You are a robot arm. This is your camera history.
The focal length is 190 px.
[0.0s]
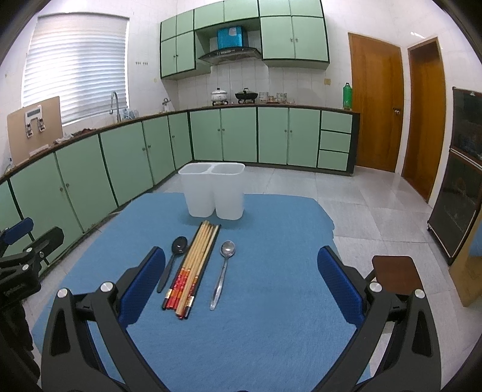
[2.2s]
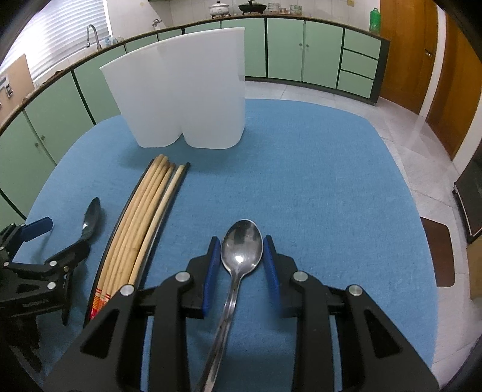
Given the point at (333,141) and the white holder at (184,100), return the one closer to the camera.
the white holder at (184,100)
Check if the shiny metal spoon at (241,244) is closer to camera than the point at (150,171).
yes
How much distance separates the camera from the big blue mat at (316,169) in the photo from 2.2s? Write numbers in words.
seventeen centimetres
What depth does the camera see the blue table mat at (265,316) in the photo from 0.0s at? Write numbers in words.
twenty-three centimetres
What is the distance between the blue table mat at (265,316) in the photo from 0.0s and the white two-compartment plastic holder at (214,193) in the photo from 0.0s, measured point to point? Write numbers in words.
twenty-eight centimetres
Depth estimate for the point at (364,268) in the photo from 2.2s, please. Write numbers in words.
eleven centimetres
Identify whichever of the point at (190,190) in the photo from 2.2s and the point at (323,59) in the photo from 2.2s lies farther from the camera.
the point at (323,59) in the photo from 2.2s
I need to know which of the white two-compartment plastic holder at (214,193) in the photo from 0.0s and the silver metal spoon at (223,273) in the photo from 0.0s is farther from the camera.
the white two-compartment plastic holder
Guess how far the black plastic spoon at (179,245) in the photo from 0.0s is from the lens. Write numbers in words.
thirty-five centimetres
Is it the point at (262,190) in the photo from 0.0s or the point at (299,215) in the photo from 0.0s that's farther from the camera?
the point at (262,190) in the photo from 0.0s
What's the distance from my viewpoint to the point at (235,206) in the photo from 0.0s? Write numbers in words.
forty-three centimetres
